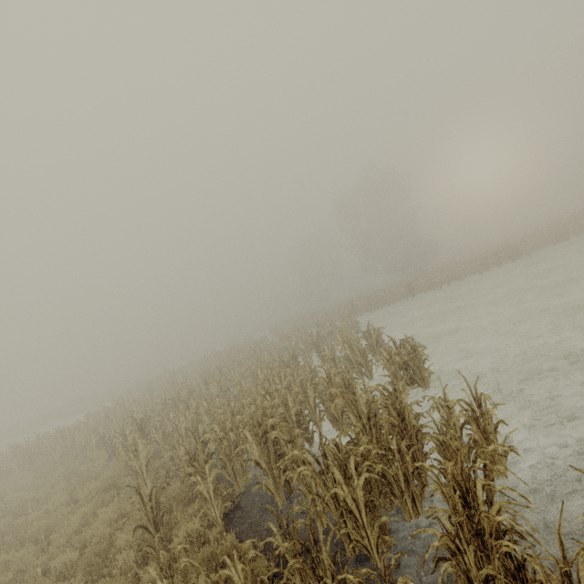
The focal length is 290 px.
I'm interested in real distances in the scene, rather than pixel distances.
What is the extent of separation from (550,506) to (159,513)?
6819 mm

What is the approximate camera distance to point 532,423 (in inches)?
240

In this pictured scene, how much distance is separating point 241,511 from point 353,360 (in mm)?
6884

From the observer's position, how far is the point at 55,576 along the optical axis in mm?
6273

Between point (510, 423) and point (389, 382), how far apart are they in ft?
10.4

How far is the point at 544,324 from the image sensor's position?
36.6 feet

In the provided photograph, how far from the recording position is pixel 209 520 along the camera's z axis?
6344mm

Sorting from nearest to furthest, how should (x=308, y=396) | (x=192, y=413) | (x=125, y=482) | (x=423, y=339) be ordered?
(x=308, y=396) < (x=125, y=482) < (x=192, y=413) < (x=423, y=339)

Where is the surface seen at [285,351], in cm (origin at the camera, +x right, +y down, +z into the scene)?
(-56, 493, 2409)

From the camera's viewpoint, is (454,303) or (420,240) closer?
(454,303)

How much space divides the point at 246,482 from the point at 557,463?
655cm

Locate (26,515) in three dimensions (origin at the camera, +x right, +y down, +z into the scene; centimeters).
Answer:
(-969, 812, 1063)

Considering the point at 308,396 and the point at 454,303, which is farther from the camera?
the point at 454,303

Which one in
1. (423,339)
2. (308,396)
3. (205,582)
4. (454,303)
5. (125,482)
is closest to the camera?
(205,582)

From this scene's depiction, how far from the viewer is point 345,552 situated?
4629 millimetres

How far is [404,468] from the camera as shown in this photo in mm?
4781

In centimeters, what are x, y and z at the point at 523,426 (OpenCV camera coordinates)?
(483, 281, 610)

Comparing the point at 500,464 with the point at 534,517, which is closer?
the point at 534,517

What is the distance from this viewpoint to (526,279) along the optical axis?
19.3 m

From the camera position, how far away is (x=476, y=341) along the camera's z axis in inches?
468

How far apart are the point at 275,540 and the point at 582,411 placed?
6.55 meters

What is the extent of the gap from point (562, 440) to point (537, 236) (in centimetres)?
3213
